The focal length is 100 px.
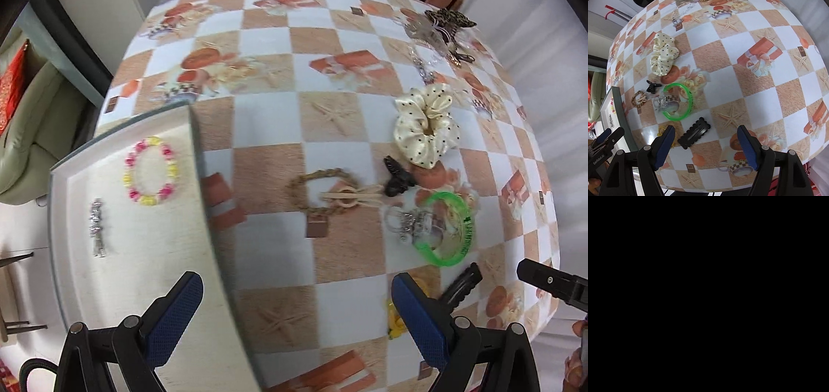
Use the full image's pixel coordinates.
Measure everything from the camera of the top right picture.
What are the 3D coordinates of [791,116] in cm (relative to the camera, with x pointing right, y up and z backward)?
(16.5, -3.6, -15.2)

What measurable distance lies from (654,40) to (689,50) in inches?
3.16

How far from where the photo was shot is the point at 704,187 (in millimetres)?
181

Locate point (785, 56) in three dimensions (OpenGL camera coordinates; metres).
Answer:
(0.160, 0.088, -0.158)

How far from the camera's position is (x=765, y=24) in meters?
0.167

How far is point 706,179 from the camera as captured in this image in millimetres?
183

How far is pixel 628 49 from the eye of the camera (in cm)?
27.1

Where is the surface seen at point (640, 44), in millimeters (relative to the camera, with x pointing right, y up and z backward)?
(-221, 177, -252)

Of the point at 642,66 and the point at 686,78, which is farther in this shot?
the point at 642,66

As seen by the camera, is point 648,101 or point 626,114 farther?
point 626,114

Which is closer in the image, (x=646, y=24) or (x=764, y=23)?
(x=764, y=23)

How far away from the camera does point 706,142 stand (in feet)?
0.630

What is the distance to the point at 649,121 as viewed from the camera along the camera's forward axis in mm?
229

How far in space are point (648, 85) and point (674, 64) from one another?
0.092 meters

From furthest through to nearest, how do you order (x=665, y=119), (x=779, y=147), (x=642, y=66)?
(x=642, y=66) > (x=665, y=119) > (x=779, y=147)

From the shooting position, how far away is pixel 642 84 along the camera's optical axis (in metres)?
0.238

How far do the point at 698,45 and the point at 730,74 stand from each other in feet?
0.305

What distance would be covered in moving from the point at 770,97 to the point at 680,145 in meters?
0.208

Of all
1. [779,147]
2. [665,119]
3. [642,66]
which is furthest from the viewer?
[642,66]

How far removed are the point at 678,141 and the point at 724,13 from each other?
32.1cm

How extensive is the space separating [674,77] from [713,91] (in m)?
0.091

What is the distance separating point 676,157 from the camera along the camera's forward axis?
0.207 metres

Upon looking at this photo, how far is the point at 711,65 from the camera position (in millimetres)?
195
